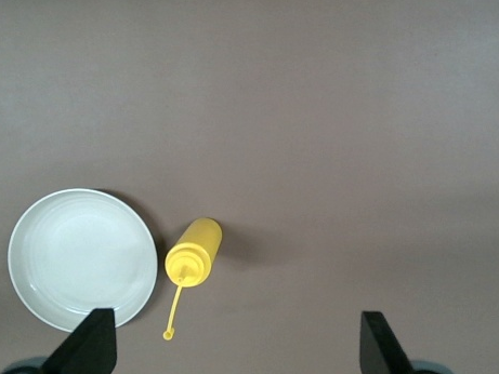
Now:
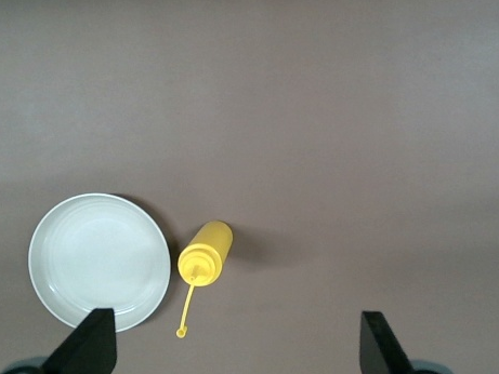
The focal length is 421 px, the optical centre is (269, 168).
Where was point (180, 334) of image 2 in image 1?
[167, 336]
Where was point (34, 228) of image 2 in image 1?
[13, 225]
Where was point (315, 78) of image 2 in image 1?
[309, 71]
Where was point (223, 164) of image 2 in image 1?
[213, 160]
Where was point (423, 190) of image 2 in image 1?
[418, 188]
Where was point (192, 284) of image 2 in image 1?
[180, 285]
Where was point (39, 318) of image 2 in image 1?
[19, 318]
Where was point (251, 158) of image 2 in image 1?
[242, 153]
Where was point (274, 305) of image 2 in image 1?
[264, 304]
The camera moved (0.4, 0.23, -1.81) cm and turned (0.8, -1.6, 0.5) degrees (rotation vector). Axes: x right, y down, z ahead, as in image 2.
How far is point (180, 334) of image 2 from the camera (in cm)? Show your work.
Match in image 1: (167, 336)
Lens distortion: small
With the camera's turn undone = (167, 336) rotated by (-0.8, 1.6, -0.5) degrees = (180, 343)
Shift in y = 343 - 334 = 9 px, too small to triangulate
Estimated depth: about 45.8 cm
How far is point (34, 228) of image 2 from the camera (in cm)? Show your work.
Match in image 1: (13, 225)
Lens distortion: small
With the camera's turn undone = (13, 225) rotated by (-0.8, 1.6, -0.5) degrees = (29, 232)
Shift in x = 29 - 34 = -5 px, too small to triangulate
Estimated depth: about 60.1 cm
